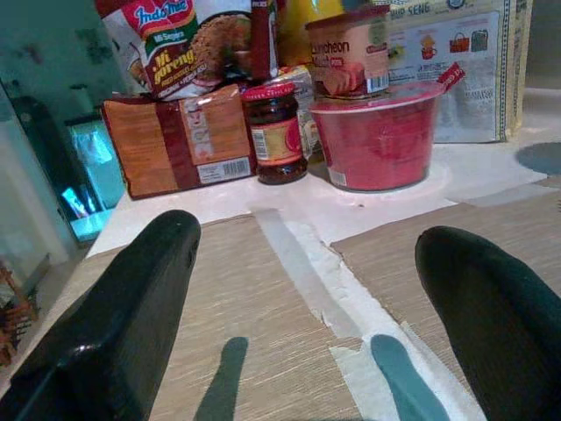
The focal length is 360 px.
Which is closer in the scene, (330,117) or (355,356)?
(355,356)

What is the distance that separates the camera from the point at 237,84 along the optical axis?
1.351 ft

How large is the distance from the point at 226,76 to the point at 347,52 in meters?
0.148

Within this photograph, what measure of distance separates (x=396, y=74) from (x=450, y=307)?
0.393 m

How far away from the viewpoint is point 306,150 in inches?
17.67

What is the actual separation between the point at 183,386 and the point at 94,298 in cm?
12.8

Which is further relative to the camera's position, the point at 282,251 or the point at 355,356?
the point at 282,251

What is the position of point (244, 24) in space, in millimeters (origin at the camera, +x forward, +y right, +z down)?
(381, -43, -196)

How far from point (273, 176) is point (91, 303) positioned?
13.73 inches

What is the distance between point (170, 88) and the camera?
40.0 cm

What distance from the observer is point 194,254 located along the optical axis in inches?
3.91

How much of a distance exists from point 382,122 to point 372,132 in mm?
12

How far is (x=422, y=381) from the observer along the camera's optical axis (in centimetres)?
15.1

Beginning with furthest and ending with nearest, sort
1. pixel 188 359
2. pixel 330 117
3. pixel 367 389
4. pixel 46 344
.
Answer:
pixel 330 117 → pixel 188 359 → pixel 367 389 → pixel 46 344

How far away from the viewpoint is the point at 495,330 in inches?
2.75

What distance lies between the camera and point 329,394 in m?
0.153

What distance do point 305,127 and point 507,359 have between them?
1.293 ft

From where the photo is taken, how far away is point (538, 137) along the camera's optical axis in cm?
39.9

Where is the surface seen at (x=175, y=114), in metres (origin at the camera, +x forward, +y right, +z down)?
(0.405, -0.124, -0.107)

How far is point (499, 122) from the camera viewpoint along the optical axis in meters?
0.391

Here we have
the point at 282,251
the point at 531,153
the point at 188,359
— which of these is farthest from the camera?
the point at 531,153

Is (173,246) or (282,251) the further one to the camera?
(282,251)

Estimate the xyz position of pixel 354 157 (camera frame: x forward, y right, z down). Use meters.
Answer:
(0.331, 0.065, -0.047)
